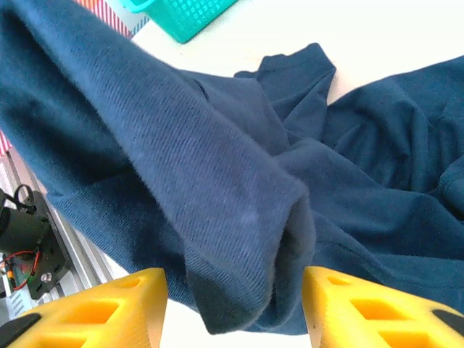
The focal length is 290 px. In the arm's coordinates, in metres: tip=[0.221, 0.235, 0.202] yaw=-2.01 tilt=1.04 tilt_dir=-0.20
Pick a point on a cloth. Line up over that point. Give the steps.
Cloth: pixel (233, 184)
Going straight down, the gripper lands at: (233, 282)
Gap right in the picture ~ 0.016 m
Gap up in the picture ~ 0.014 m
Picture right, in the arm's axes = (cos(yaw), sin(yaw)) = (cos(-2.01), sin(-2.01)) = (-0.425, -0.905)
Picture up, in the arm's axes = (-sin(yaw), cos(yaw)) = (0.905, -0.425)
Move = gap right * picture right + gap up * picture up = 0.016 * (-0.425, -0.905) + 0.014 * (0.905, -0.425) = (0.006, -0.020) m
Goal = tip + move = (0.221, 0.235) + (0.006, -0.020) = (0.227, 0.215) m
Distance to move = sqrt(0.006**2 + (-0.020)**2) = 0.021 m
Already lined up (within 0.02 m)? 0.021 >= 0.02, so no
